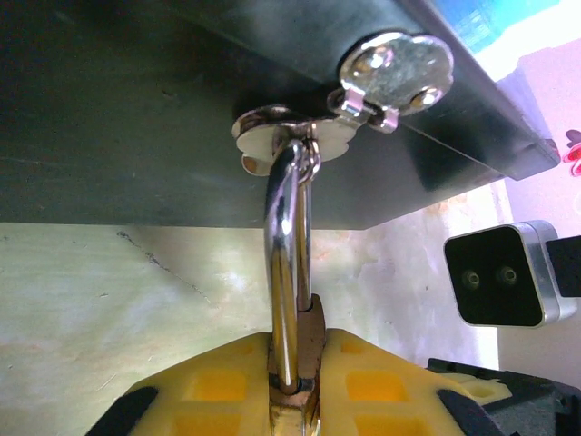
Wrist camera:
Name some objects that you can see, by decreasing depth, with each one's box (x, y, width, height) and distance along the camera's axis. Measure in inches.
- silver black camera: [445, 221, 136, 107], 5.6 in
- silver metal hasp latch: [328, 32, 125, 102], 2.0 in

